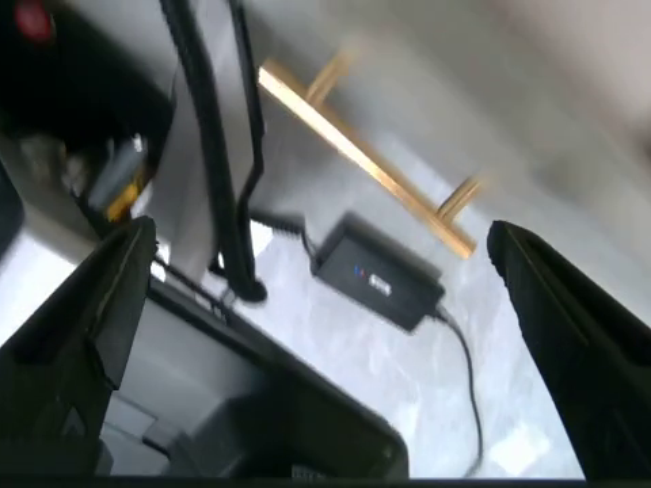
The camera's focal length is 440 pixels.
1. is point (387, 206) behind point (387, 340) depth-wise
No.
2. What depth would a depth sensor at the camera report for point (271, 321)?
755 millimeters.
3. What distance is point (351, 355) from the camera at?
791 millimeters.
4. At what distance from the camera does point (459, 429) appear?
871 millimeters.
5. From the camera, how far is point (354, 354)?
791 millimeters.
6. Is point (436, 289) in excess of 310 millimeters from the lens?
Yes.
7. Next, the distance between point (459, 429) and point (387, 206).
491 millimeters.
